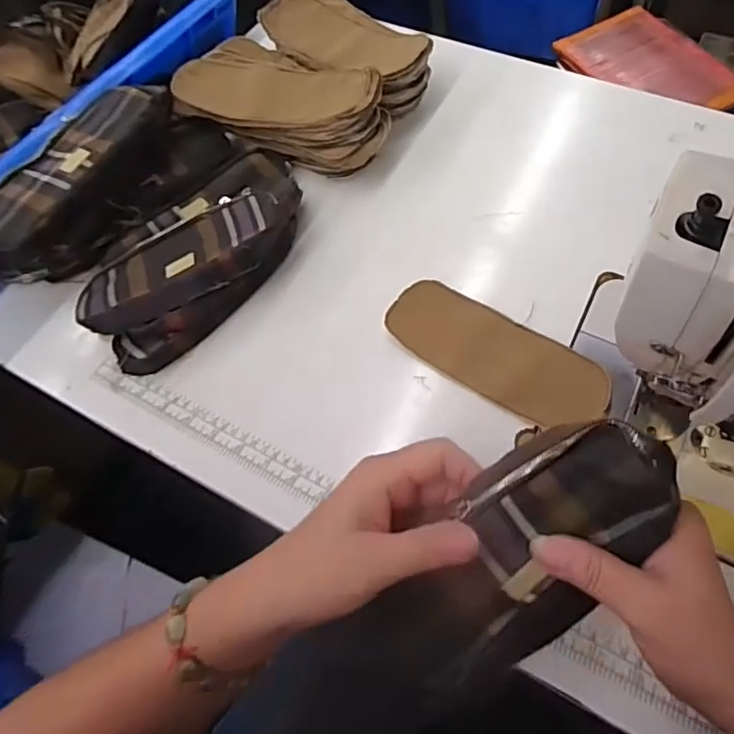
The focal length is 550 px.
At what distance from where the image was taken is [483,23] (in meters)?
1.147

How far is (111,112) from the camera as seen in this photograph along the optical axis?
0.518 metres

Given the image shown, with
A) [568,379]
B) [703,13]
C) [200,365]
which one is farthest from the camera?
[703,13]

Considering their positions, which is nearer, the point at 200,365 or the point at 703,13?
the point at 200,365

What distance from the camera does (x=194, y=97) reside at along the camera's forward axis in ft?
1.765

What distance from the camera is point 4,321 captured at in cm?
55.3

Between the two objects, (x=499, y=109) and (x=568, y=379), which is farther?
(x=499, y=109)

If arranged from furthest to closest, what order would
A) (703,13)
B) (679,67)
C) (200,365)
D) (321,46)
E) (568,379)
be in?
(703,13), (679,67), (321,46), (200,365), (568,379)

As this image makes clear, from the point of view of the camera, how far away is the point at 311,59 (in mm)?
563

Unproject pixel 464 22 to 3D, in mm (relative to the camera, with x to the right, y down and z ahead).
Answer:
(228, -820, 1156)

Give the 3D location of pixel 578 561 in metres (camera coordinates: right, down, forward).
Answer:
(0.108, 0.093, 0.279)

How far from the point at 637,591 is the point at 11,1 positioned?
83.1 centimetres

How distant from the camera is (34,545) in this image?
32.54 inches

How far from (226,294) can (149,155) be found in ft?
0.545

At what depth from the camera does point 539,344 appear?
1.412 feet

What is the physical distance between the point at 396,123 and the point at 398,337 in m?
0.249

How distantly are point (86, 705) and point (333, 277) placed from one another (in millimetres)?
305

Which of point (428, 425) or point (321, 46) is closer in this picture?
point (428, 425)

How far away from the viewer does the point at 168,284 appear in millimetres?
480

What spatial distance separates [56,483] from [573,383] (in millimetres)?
827

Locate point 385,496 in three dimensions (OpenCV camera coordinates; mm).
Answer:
(15, 65, 319)

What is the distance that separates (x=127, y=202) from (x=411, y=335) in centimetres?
28.8

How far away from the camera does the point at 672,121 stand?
1.567 ft
